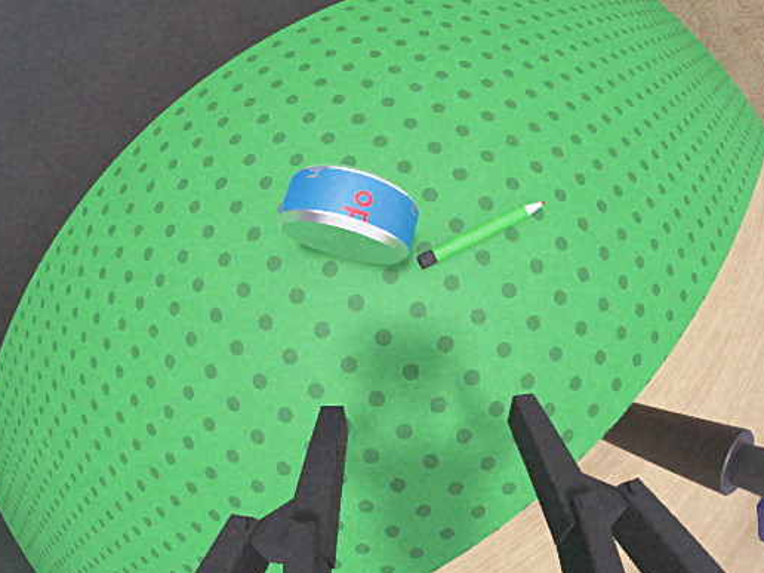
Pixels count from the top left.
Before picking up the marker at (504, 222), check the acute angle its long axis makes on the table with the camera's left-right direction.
About 27 deg.
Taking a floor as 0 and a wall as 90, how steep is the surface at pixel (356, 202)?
About 15 deg.
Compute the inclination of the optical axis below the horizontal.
About 81 deg.
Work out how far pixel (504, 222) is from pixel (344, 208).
About 5.2 in.
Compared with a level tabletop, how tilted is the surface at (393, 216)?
About 45 deg.
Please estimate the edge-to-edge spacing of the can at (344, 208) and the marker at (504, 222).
About 0.7 in.
